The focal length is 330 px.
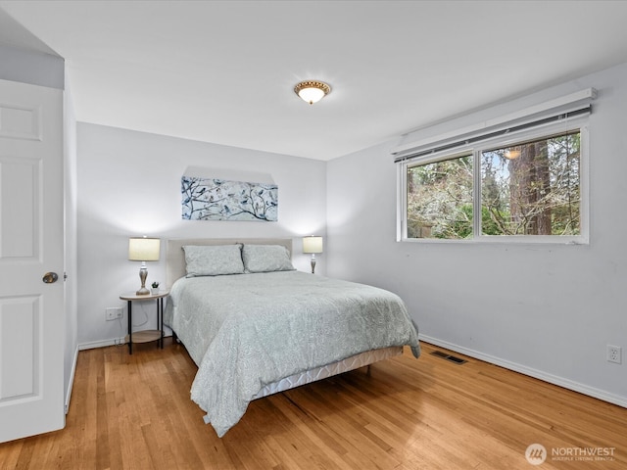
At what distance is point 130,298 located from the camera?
323 centimetres

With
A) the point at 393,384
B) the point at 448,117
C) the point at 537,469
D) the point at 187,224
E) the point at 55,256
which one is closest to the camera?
the point at 537,469

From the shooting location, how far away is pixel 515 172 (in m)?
2.95

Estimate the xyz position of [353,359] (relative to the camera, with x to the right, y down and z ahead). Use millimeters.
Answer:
(292, 918, 2438)

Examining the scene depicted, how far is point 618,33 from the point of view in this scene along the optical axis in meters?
1.95

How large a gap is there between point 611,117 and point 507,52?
936mm

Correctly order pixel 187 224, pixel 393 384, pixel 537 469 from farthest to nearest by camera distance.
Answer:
pixel 187 224
pixel 393 384
pixel 537 469

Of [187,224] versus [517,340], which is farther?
[187,224]

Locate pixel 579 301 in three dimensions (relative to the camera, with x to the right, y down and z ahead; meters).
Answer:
(2.00, 0.50, 2.49)

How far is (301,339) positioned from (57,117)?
2024 mm

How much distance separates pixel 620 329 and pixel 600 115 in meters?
1.53

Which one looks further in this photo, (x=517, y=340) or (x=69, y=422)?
(x=517, y=340)

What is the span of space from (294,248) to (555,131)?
3.28 m

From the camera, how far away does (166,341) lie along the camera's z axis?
371 centimetres

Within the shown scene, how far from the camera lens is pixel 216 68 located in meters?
2.34

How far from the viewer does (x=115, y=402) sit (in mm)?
2305

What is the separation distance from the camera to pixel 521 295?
2826 millimetres

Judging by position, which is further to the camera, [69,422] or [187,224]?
[187,224]

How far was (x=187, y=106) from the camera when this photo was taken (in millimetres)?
3018

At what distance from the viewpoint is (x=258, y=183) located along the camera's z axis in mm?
4523

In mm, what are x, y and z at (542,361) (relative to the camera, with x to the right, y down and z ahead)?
(1863, 1033, 2701)

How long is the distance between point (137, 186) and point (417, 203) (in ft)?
10.5

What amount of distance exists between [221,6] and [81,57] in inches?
46.4
